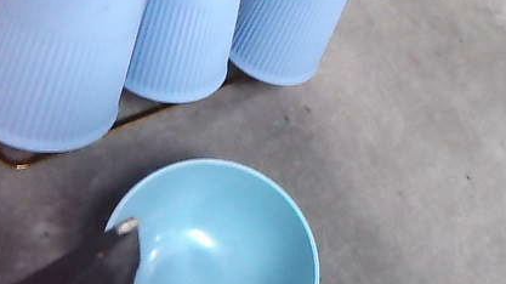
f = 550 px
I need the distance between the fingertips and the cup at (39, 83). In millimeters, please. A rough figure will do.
209 mm

